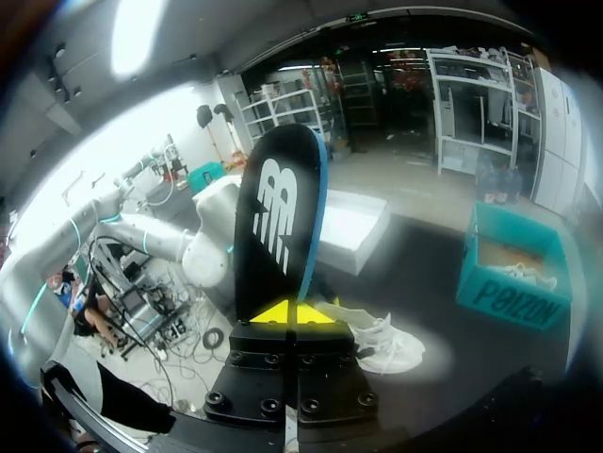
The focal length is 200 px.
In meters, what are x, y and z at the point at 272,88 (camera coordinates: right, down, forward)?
(-0.471, -2.916, 3.413)

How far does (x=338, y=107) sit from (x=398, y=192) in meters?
2.054

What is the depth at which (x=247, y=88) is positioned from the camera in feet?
14.059

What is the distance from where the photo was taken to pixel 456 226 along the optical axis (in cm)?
147.0

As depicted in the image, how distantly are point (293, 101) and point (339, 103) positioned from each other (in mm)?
1145

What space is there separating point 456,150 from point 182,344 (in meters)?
3.885

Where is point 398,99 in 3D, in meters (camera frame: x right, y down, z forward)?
(2.205, -2.744, 3.198)

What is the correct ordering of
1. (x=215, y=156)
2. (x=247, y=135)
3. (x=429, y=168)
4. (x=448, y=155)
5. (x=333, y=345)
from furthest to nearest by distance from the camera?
(x=247, y=135)
(x=215, y=156)
(x=429, y=168)
(x=448, y=155)
(x=333, y=345)

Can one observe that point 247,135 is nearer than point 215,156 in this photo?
No

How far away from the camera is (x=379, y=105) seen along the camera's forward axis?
3984 millimetres

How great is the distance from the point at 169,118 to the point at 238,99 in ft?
6.153

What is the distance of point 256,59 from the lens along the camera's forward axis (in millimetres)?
3341

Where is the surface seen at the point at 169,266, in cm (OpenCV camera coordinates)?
(-159.1, 49.0, 211.7)

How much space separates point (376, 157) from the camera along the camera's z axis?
3180mm

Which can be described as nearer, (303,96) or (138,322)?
(138,322)

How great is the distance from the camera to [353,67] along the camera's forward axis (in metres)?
3.688

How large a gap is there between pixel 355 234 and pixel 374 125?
16.604ft

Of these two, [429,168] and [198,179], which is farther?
[429,168]

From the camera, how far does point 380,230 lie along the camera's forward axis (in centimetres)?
63.9

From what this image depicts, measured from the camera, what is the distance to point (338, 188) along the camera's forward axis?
8.570ft

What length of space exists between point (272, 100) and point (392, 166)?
8.794 feet

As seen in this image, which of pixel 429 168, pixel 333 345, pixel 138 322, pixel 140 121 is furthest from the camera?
pixel 140 121

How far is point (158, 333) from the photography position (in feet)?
4.498
